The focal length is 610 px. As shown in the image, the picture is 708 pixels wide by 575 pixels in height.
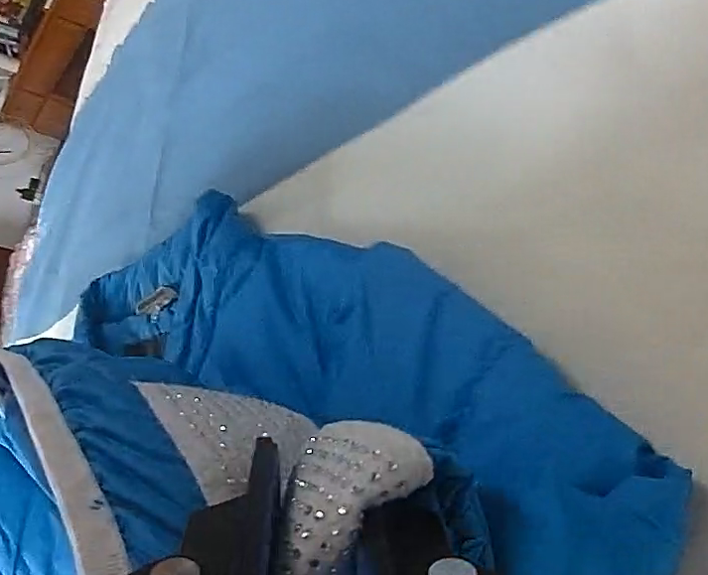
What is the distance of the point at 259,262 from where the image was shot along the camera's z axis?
24.0cm

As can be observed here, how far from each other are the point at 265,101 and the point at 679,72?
221 mm

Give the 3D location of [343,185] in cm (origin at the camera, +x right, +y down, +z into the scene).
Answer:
(-0.4, -4.1, 24.5)

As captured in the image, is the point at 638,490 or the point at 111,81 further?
the point at 111,81

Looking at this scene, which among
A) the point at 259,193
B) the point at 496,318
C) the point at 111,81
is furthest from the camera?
the point at 111,81

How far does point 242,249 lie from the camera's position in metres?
0.255

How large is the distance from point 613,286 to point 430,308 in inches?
2.09

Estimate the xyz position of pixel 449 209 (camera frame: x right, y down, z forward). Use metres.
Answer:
(0.031, -0.026, 0.198)

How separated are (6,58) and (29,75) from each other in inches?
8.14

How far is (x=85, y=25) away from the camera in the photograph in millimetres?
2181

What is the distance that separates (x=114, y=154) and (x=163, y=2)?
0.163 m

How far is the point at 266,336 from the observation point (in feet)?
0.742

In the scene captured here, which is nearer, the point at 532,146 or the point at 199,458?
the point at 199,458

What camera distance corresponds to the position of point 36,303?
0.577 m

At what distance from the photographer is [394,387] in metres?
0.174

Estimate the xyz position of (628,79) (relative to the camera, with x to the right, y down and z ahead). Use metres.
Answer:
(0.078, -0.059, 0.155)

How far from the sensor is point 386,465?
10.0cm

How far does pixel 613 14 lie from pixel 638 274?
82 mm

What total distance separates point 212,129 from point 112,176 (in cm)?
17.6

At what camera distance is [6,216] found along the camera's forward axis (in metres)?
2.579

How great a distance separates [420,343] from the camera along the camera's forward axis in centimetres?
17.3

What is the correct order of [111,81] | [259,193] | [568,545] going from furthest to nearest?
[111,81], [259,193], [568,545]

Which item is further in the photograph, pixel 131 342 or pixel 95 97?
pixel 95 97
